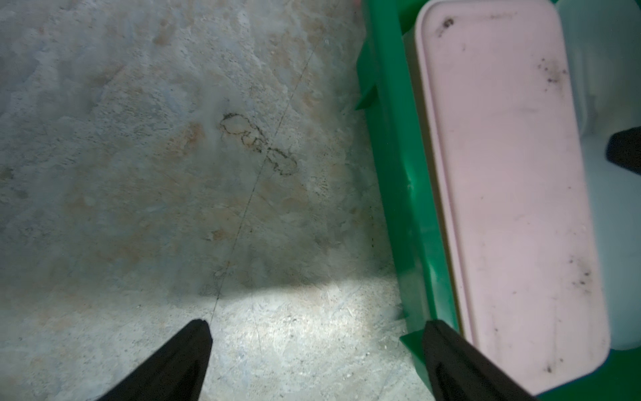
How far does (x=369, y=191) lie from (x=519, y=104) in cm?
9.6

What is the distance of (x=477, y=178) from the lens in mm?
122

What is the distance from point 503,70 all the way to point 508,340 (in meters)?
0.139

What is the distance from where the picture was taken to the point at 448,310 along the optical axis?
109mm

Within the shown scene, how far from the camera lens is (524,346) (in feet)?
0.396

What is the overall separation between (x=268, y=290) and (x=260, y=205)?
0.054m

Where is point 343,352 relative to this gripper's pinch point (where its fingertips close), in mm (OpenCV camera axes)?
(18, 49, 63)

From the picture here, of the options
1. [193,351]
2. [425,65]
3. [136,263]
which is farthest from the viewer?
[136,263]

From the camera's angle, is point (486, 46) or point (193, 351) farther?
point (486, 46)

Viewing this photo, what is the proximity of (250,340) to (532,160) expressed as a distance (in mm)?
199

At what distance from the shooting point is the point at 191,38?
0.144 meters

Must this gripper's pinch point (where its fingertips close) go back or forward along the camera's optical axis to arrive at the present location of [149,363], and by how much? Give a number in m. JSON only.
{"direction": "back", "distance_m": 0.026}

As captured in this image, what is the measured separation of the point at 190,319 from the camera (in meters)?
0.144

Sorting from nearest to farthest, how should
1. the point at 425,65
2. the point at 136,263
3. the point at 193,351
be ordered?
the point at 193,351
the point at 425,65
the point at 136,263

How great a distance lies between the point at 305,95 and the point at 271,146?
0.134 feet

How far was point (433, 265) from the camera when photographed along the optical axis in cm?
10.8

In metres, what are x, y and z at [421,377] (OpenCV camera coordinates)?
(0.069, 0.108, 0.147)

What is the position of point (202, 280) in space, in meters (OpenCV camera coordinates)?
(-0.074, 0.048, 0.145)

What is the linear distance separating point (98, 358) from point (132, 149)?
0.121m

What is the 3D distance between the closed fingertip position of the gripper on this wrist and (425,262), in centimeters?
5.8

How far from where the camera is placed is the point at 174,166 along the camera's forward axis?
14.3 cm

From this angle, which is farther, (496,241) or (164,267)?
(164,267)

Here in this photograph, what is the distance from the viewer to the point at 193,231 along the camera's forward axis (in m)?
0.145

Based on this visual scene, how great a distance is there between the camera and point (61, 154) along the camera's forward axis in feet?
0.437

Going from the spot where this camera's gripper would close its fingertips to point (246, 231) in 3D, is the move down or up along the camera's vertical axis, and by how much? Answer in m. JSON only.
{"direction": "up", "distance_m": 0.032}

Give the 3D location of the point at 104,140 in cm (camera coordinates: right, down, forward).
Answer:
(-13.0, -3.5, 13.7)

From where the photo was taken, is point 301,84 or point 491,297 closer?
point 491,297
